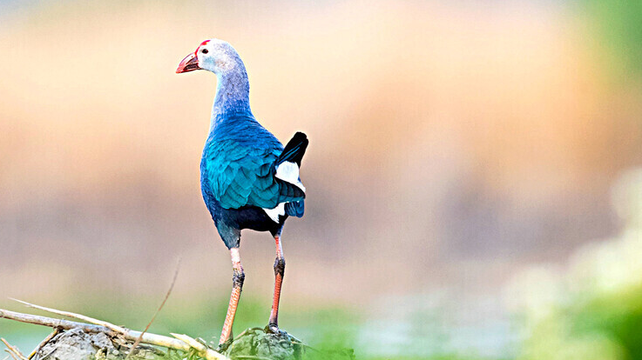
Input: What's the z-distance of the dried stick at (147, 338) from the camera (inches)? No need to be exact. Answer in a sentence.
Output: The dried stick at (147, 338) is at a depth of 62 in.
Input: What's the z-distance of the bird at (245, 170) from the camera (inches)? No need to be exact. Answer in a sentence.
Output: The bird at (245, 170) is at a depth of 66 in.
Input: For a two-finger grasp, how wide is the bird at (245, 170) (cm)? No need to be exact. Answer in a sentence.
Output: The physical width of the bird at (245, 170) comes out to 15 cm.
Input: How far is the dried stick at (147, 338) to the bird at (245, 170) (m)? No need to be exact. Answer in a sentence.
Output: The distance separating the dried stick at (147, 338) and the bird at (245, 170) is roughly 0.28 m.
